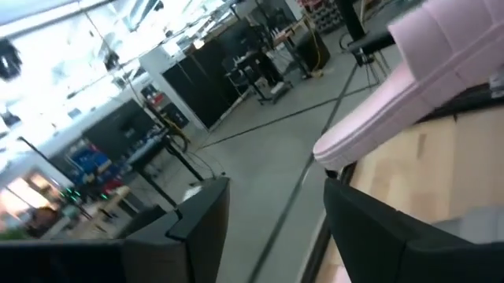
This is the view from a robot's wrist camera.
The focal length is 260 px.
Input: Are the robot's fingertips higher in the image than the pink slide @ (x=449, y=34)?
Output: no
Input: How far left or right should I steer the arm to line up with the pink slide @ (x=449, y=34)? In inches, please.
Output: 4.6 right
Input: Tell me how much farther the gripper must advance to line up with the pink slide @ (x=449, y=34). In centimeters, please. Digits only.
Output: 8.2
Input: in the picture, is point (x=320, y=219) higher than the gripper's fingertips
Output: no
